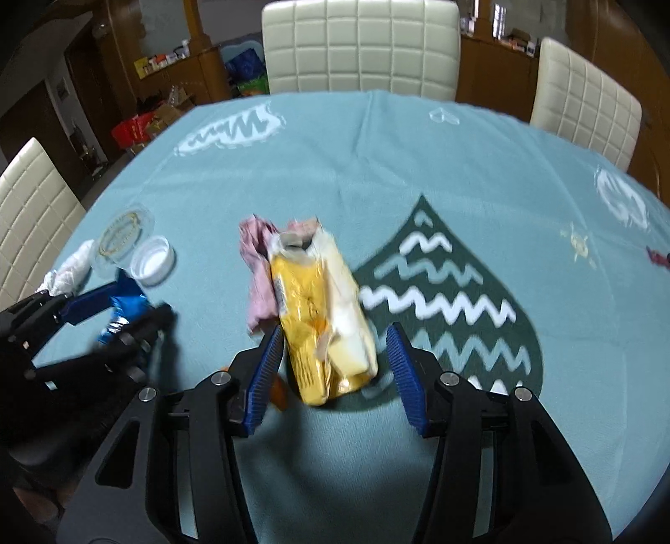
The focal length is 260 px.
**Question:** From the viewpoint of this shot, is the surface at <163, 384> under 20 cm away?
**Answer:** yes

**Question:** What's the as-the-crow-flies distance from the surface at <377, 312> to the surface at <522, 299> in centimeters? Tell me briefly.
**Answer:** That's roughly 9.8 cm.

**Question:** How far from the camera would you say the surface at <268, 486> is in centimeters? Tell me briefly.
**Answer:** I'd say 8.8 cm.

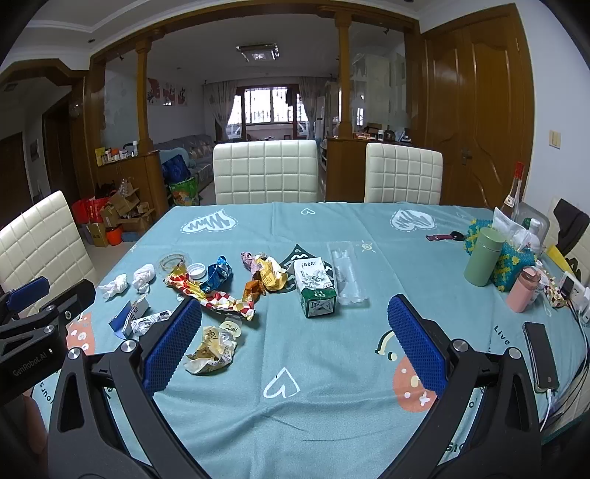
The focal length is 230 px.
**Question:** From the viewpoint of this shot, is the surface at <398, 142> under 100 cm away?
**Answer:** no

**Question:** What's the as-the-crow-flies distance from the surface at <363, 86> to the surface at <387, 127> in centimeters? Tell me briefly.
**Answer:** That's roughly 57.3 cm.

**Question:** How far from the camera would you say the surface at <387, 127> is in centimeters? Tell me briefly.
**Answer:** I'd say 213.9 cm.

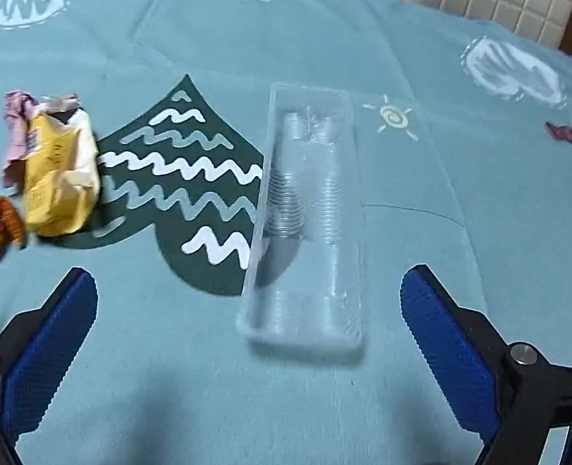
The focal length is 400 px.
**Question:** From the viewpoint of this shot, is the surface at <446, 122> under 50 cm away?
**Answer:** yes

**Question:** What's the as-the-crow-flies distance from the surface at <483, 375> to the surface at <446, 122> in centimeters? Tell me briefly.
**Answer:** That's roughly 26.9 cm.

**Question:** How far from the camera would you say the surface at <211, 394> is in centimeters? Tell me briefly.
**Answer:** I'd say 15.4 cm.

